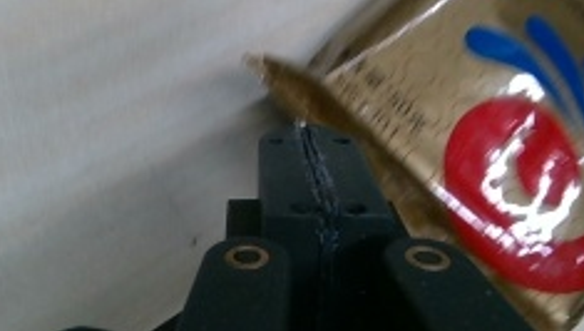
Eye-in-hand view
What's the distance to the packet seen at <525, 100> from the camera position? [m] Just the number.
0.144

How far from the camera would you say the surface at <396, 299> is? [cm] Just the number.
6.5

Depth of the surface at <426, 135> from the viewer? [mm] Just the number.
123

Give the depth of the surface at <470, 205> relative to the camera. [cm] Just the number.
13.0

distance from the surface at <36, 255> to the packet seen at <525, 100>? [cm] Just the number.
12.9

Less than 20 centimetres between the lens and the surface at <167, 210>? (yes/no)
yes

